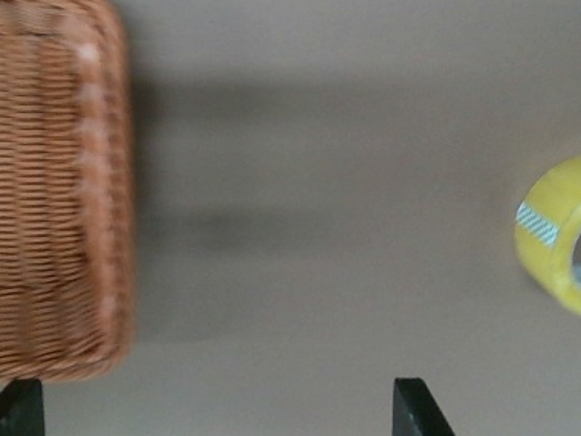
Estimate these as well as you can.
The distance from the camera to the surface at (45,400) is 17.1 inches.
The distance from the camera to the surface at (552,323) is 19.1 inches.
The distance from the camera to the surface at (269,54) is 14.4 inches.
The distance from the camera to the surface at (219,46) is 14.1 inches.
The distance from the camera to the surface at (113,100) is 12.0 inches.
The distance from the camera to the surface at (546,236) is 16.3 inches.
